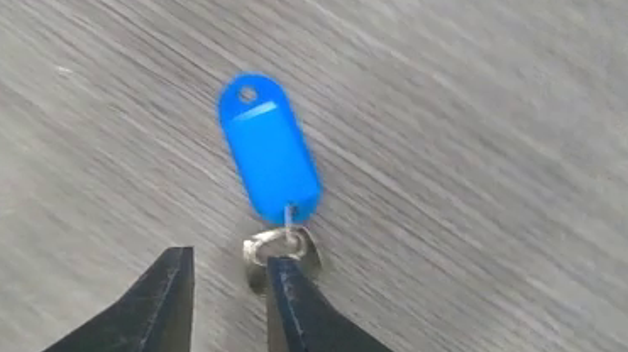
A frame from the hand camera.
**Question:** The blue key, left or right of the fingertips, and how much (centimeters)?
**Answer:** Right by 1.4 cm

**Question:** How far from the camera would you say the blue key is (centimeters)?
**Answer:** 20.3 cm

